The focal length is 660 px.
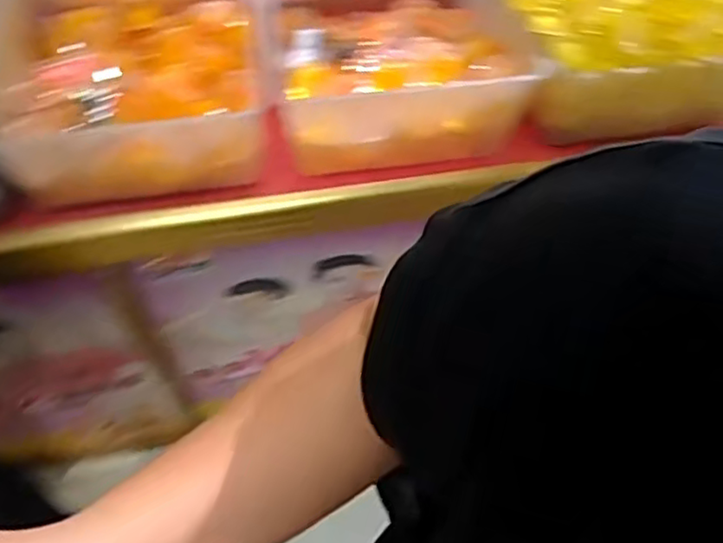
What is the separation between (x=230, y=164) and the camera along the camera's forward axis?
75.1cm

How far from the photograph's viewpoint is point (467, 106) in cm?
73.0

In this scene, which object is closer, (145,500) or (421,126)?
(145,500)

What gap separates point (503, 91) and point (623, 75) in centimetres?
14.2

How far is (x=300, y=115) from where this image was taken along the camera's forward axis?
2.324 ft

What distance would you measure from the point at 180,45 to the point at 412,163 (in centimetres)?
32.8

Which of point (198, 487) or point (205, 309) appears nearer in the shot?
point (198, 487)

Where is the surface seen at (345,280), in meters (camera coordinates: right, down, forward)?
(-0.025, 0.009, 0.989)

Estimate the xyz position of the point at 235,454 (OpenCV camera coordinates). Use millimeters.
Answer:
(-59, 84, 320)

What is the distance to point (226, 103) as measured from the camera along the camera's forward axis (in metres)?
0.763

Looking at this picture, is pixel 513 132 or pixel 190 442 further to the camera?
pixel 513 132

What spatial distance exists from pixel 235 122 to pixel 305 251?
241mm

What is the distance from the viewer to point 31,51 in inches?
33.46

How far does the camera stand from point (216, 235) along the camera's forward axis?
2.633ft

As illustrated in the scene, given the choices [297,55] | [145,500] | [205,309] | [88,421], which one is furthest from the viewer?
[88,421]

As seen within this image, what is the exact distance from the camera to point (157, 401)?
3.914 feet

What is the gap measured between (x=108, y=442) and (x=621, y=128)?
104.7 cm

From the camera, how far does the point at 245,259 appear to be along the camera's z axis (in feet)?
2.908

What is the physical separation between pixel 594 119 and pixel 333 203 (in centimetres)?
33.9

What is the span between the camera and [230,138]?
2.359ft

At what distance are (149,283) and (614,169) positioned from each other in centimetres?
79.5

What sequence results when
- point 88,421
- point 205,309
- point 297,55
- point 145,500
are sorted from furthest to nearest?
point 88,421 > point 205,309 > point 297,55 > point 145,500

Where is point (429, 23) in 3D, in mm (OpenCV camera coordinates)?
(94, -349, 901)
